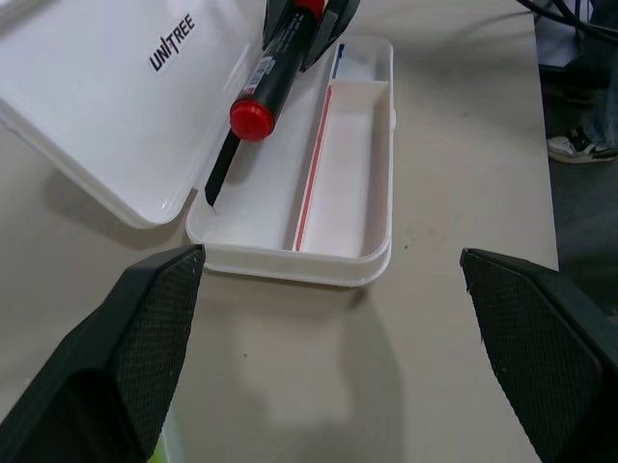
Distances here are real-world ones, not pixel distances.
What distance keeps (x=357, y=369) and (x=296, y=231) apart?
66mm

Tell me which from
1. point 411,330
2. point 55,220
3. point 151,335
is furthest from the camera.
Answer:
point 55,220

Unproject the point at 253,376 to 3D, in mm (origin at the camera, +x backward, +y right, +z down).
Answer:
(-148, -21, 56)

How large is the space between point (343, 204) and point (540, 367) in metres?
0.136

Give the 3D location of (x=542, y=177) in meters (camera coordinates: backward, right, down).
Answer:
(-0.209, 0.131, -0.031)

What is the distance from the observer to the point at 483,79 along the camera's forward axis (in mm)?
270

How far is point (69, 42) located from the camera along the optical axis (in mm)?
144

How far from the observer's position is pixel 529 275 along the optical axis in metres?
0.076

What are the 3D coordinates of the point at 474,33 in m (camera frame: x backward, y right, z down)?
(-0.313, 0.139, -0.166)

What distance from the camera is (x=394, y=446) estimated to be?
0.130m

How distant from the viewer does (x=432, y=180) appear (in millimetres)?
208

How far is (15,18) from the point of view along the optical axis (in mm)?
128

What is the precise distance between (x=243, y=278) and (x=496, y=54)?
0.264 metres

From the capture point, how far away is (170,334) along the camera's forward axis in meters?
0.079

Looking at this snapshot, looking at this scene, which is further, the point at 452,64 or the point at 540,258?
the point at 452,64

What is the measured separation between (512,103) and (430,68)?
0.211ft

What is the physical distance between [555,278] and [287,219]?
132 mm

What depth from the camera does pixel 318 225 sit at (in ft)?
0.617

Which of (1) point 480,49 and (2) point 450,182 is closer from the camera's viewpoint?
(2) point 450,182

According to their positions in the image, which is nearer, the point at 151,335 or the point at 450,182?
the point at 151,335

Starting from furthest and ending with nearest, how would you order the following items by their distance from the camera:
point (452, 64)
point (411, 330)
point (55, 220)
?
point (452, 64), point (55, 220), point (411, 330)

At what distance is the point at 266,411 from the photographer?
0.140 metres

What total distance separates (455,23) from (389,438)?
33.1 cm
